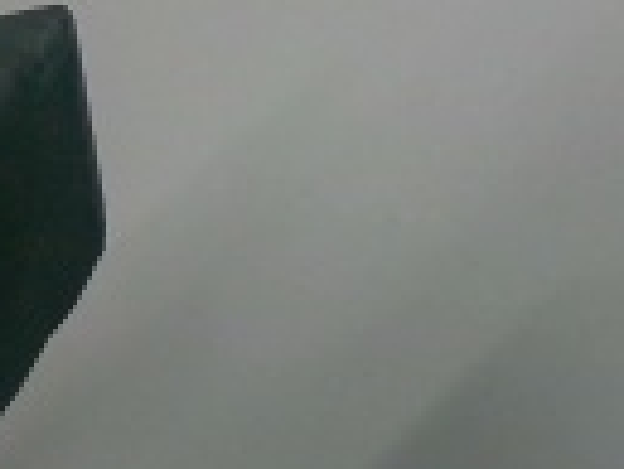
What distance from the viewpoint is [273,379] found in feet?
0.447

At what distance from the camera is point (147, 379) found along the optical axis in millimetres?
141

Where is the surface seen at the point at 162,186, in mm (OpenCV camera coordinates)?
(-20, -7, 155)

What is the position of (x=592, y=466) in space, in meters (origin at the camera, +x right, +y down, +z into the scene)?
(0.032, 0.027, 0.121)

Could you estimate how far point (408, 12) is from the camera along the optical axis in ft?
0.525

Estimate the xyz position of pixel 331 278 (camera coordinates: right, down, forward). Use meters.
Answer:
(0.003, 0.005, 0.141)

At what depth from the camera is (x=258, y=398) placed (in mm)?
136

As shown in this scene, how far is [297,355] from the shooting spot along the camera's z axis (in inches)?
5.40

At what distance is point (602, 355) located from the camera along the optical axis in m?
0.126

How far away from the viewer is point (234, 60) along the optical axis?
163mm

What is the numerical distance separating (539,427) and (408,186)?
0.126 ft

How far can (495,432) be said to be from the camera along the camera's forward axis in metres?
0.126

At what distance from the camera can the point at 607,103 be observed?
0.143 meters

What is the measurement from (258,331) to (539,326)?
36 millimetres

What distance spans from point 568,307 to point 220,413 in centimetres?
4.5
